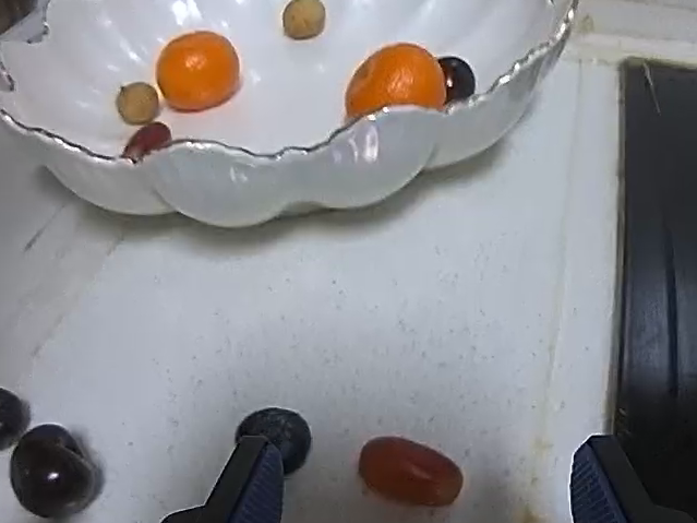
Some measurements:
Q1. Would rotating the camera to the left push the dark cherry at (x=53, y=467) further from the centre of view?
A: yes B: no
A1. B

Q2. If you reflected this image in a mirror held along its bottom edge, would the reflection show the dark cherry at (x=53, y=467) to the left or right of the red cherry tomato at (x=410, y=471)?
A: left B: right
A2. A

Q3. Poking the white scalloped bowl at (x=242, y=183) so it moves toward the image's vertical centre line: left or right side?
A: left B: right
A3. A

